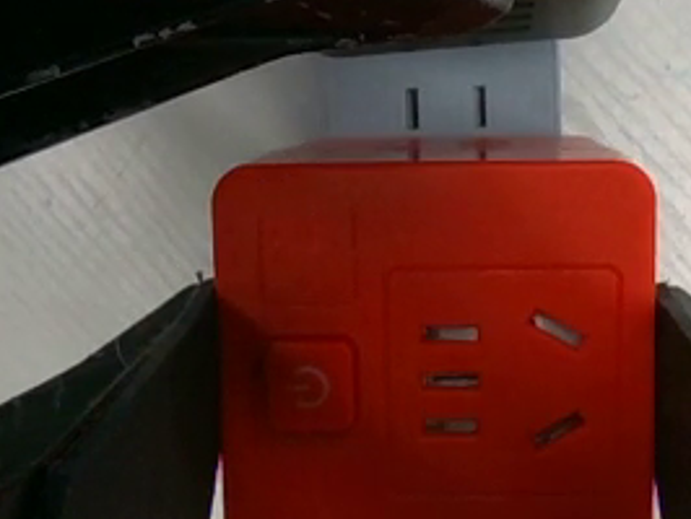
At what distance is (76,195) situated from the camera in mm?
239

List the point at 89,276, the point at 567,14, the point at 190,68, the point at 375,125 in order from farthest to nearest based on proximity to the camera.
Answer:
the point at 89,276 → the point at 375,125 → the point at 567,14 → the point at 190,68

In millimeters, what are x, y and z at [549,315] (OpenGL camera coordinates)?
(27, -7, -132)

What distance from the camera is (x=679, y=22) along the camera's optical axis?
8.98 inches

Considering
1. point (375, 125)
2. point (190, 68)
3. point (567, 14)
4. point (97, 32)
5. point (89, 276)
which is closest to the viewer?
point (97, 32)

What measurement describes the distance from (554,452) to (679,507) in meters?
0.017

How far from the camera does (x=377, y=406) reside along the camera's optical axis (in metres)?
0.134

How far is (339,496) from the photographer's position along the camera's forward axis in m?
0.135

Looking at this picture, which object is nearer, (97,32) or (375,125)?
(97,32)

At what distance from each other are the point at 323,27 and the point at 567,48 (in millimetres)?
125

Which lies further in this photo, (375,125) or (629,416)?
(375,125)

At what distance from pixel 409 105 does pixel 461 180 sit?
0.062 meters

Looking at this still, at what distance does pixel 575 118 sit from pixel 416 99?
5.6 cm

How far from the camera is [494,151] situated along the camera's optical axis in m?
0.146

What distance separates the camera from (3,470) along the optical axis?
87mm

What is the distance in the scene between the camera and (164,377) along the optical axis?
117 millimetres

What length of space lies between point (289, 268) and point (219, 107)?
4.24 inches

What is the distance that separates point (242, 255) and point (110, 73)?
3.1 cm

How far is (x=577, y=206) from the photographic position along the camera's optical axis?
0.432ft

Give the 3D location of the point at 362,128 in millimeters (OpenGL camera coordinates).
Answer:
(3, 25, -193)

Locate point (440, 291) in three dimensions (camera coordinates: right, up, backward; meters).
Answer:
(0.012, -0.004, -0.133)

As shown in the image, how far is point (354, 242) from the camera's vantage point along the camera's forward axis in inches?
5.30

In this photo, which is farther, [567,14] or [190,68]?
[567,14]
